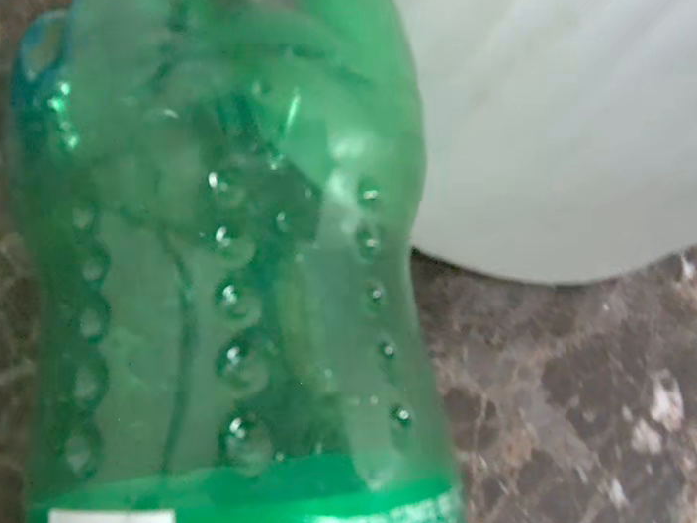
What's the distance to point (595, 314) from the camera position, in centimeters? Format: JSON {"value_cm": 19.7}
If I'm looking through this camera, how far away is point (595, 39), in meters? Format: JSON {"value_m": 0.114}
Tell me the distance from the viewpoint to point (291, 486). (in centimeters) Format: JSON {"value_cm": 6.7}
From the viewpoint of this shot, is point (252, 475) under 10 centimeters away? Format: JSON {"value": true}
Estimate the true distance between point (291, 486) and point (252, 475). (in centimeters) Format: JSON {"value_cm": 0.4}
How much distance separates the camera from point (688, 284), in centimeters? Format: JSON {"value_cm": 22.3}
